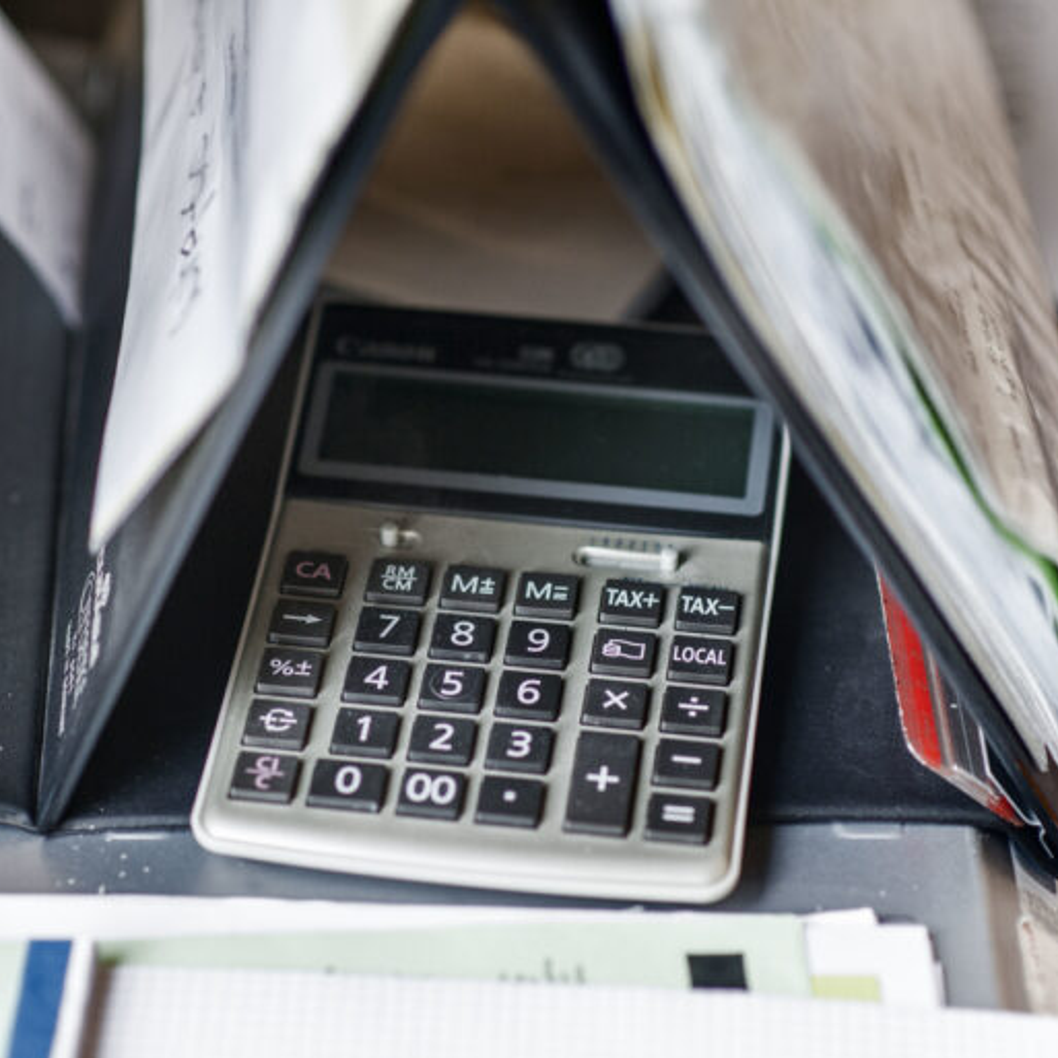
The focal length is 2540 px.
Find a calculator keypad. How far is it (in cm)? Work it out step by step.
Pixel: (491, 700)
Endpoints: (240, 687), (735, 712)
Size in the image = sqrt((735 - 240)**2 + (712 - 687)**2) = 496 px
Actual size ~ 11.4 cm
Depth = focal length * actual size / size in the image = 2540 * 11.4 / 496 = 58.4 cm
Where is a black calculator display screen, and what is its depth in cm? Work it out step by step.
Pixel: (537, 438)
Endpoints: (310, 417), (768, 454)
Size in the image = sqrt((768 - 310)**2 + (454 - 417)**2) = 459 px
Actual size ~ 11.5 cm
Depth = focal length * actual size / size in the image = 2540 * 11.5 / 459 = 63.6 cm
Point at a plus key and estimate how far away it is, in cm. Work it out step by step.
Pixel: (603, 784)
Endpoints: (594, 832), (611, 735)
Size in the image = sqrt((611 - 594)**2 + (832 - 735)**2) = 98 px
Actual size ~ 2.2 cm
Depth = focal length * actual size / size in the image = 2540 * 2.2 / 98 = 57.0 cm
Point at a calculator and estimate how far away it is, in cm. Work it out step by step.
Pixel: (506, 611)
Endpoints: (399, 875), (621, 331)
Size in the image = sqrt((621 - 399)**2 + (875 - 331)**2) = 588 px
Actual size ~ 13.8 cm
Depth = focal length * actual size / size in the image = 2540 * 13.8 / 588 = 59.6 cm
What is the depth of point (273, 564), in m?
0.61
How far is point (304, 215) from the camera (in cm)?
48.7
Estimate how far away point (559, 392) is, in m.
0.64
